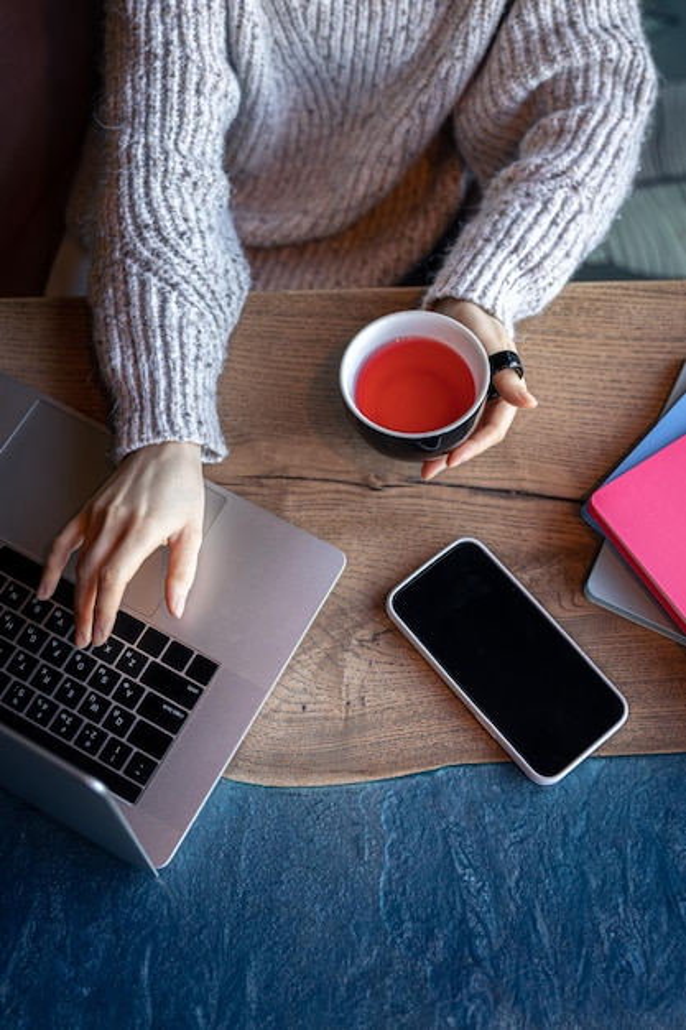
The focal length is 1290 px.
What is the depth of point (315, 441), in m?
0.822
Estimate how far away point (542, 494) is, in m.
0.810
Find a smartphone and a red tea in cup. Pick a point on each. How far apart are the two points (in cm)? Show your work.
Smartphone: at (509, 660), depth ≈ 77.0 cm
Red tea in cup: at (415, 384), depth ≈ 76.9 cm
Difference across the image ≈ 17.4 cm
Depth difference = 77.0 − 76.9 = 0.1 cm
Total distance = √(difference across the image² + depth difference²) = √(17.4² + 0.1²) = 17.4 cm
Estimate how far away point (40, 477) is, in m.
0.812
